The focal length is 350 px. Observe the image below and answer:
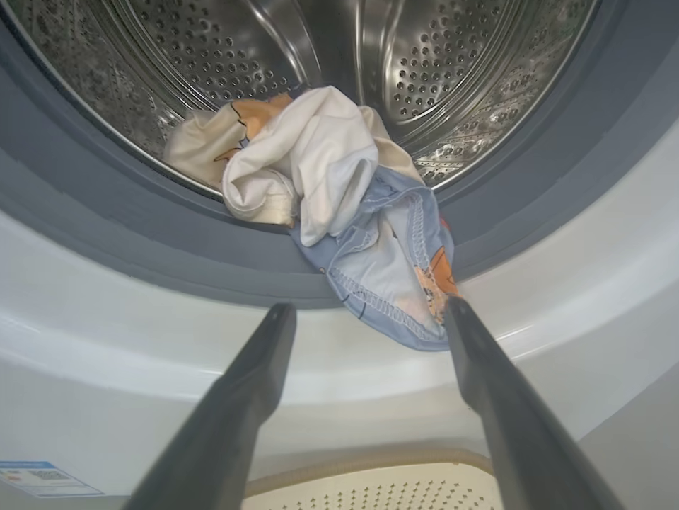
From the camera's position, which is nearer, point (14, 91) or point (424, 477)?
point (14, 91)

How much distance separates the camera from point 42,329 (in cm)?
19.2

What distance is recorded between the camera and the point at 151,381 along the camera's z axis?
0.213 metres

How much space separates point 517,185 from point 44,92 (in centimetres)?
24.0

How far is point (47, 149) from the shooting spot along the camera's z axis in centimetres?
15.8

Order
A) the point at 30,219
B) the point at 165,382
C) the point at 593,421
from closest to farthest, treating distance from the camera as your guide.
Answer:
1. the point at 30,219
2. the point at 165,382
3. the point at 593,421

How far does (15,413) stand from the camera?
0.219 meters

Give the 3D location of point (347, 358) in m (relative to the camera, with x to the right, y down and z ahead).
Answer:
(0.005, 0.069, 0.230)

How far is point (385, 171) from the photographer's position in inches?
8.38

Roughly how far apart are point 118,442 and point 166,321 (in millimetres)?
126

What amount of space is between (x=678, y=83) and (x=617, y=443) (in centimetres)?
48.2

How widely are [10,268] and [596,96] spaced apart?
28.2 centimetres

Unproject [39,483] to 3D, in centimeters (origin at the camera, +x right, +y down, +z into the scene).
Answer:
(-25.7, 19.5, 30.1)

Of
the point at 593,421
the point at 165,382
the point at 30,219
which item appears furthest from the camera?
the point at 593,421

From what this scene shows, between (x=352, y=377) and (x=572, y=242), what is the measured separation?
6.32 inches

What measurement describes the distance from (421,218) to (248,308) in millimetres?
106

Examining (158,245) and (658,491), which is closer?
(158,245)

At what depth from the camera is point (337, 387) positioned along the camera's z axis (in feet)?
0.772

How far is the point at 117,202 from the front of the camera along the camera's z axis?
6.85 inches

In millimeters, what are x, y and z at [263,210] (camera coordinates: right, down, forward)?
(-45, -26, 218)

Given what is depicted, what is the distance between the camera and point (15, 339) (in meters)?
0.187

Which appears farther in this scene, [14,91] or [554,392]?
[554,392]

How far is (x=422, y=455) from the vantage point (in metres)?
0.282
